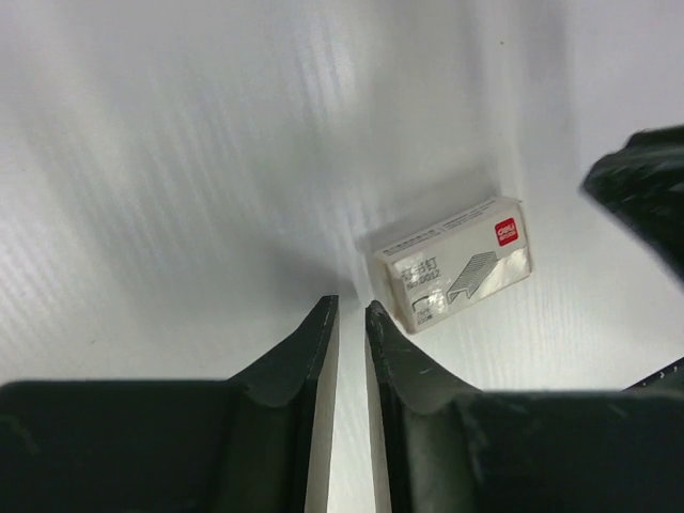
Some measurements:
Q: What's the lateral misalignment of the small whitish staple box near [454, 262] relative to the jaws?
A: Right: 3.6 cm.
Q: how much further does the gripper need to advance to be level with the small whitish staple box near [454, 262]
A: 1.1 cm.
